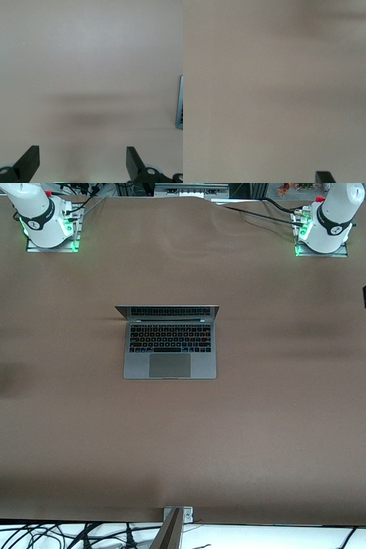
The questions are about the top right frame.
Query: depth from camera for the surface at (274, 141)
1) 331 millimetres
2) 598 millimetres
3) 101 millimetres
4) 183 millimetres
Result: 2
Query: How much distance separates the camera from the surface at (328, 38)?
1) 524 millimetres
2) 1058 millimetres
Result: 1
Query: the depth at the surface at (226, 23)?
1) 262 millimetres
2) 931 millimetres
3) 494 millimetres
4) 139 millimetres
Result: 3
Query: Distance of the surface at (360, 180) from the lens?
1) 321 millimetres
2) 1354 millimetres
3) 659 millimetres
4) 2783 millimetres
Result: 3
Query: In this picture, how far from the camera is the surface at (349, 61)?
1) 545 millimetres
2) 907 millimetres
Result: 1
